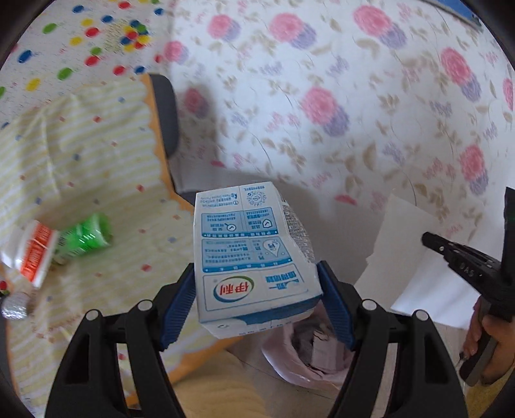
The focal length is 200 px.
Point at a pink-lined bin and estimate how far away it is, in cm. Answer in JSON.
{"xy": [309, 357], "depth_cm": 41.3}
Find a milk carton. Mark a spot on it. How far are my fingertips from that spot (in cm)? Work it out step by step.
Where the fingertips would meet: pixel (256, 268), depth ~ 13.1 cm
Milk carton: pixel (251, 254), depth ~ 11.1 cm
Ahead = object depth - fingertip depth = 11.1 - 13.1 = -2.0 cm
Right of the fingertips ~ -0.3 cm
Down from the fingertips ~ -1.4 cm
Distance = sqrt(ahead**2 + right**2 + down**2) = sqrt((-2.0)**2 + (-0.3)**2 + (-1.4)**2) = 2.5 cm
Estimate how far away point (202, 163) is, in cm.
80.8
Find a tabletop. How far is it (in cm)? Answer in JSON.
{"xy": [97, 161], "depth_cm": 33.1}
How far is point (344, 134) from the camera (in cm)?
47.6
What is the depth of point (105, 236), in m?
0.289
